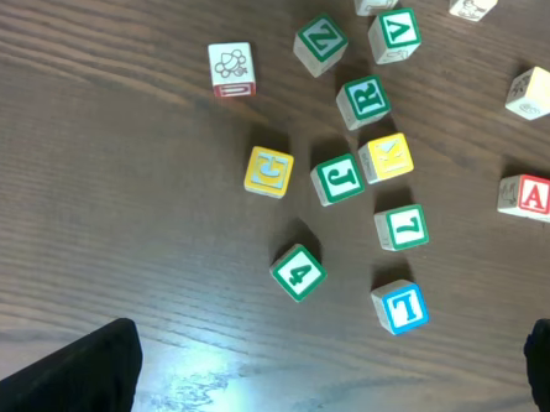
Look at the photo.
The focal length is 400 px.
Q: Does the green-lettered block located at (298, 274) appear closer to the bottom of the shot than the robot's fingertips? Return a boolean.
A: False.
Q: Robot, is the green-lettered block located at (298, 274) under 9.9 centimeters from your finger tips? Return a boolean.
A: False
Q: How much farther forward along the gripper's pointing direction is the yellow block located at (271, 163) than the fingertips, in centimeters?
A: About 19.8 centimeters, forward only.
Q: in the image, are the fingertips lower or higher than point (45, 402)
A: The fingertips are higher in the image.
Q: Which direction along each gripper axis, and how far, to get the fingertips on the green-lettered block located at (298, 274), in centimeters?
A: Move the gripper 2.2 centimeters to the left, 10.0 centimeters down and 16.3 centimeters forward.
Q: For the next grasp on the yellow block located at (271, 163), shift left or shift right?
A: I'm going with left.
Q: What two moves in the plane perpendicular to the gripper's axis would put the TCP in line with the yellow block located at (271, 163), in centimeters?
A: The sideways and vertical offset from the gripper's axis to the yellow block located at (271, 163) is 4.2 centimeters to the left and 3.0 centimeters down.
